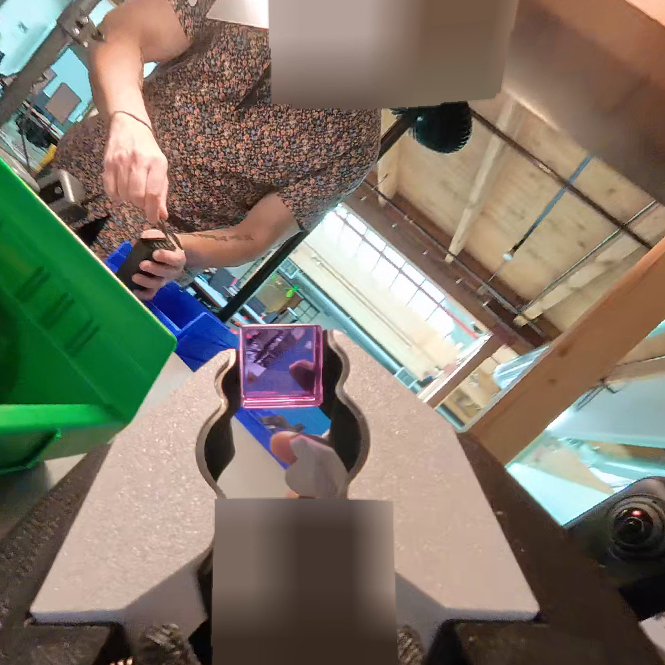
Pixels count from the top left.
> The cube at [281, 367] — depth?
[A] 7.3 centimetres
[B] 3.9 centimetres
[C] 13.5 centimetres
[C]
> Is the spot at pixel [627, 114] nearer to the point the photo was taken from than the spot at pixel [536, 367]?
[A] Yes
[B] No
[B]
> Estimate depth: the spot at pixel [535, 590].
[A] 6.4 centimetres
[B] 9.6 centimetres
[A]
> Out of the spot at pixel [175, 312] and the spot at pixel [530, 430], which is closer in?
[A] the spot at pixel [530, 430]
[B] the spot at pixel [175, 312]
[B]
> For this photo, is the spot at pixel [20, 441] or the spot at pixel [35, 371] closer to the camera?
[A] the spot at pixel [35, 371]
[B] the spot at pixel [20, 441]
[B]
